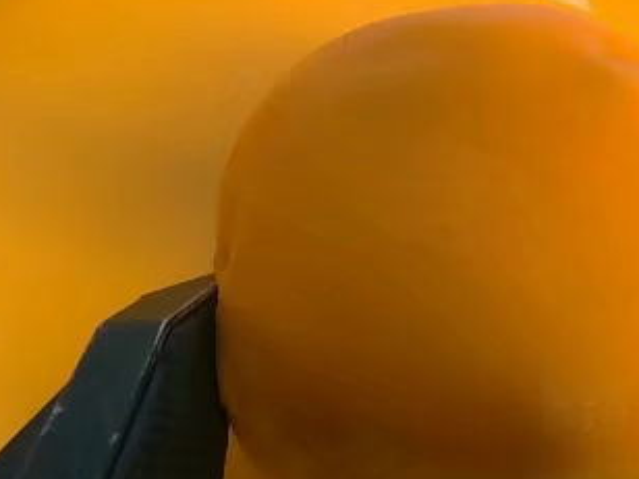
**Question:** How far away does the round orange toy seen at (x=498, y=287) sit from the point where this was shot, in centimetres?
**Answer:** It's about 7.1 centimetres away.

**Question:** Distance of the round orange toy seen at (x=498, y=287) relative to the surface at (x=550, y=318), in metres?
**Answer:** That's roughly 0.005 metres.

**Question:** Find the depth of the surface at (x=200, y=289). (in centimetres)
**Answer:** Looks like 9.0 centimetres.

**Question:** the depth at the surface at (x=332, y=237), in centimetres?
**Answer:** It's 7.6 centimetres away.

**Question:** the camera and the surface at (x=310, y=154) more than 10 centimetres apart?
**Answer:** no

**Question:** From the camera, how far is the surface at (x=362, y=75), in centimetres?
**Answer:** The surface at (x=362, y=75) sits about 8.2 centimetres away.

